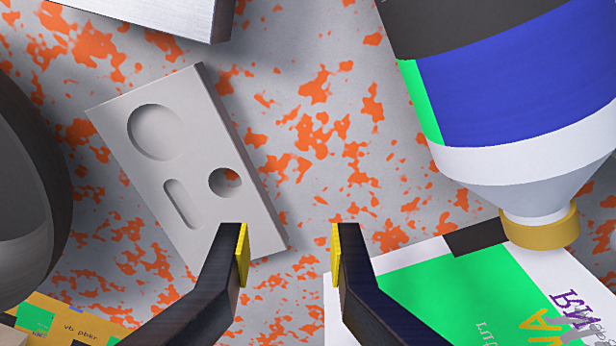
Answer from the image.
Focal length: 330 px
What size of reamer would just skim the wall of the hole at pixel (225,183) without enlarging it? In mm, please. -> 18 mm
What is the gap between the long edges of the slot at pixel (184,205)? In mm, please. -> 11 mm
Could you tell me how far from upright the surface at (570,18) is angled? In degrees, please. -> 80°
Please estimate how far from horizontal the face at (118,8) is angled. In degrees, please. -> 0°
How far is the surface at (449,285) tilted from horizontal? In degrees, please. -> 90°
